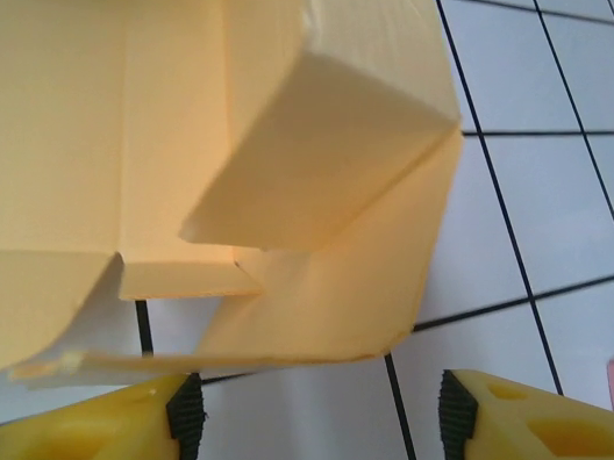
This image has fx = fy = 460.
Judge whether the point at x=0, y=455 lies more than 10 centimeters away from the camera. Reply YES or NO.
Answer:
NO.
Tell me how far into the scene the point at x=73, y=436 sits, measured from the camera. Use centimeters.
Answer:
7.1
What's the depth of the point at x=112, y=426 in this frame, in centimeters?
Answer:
7.0
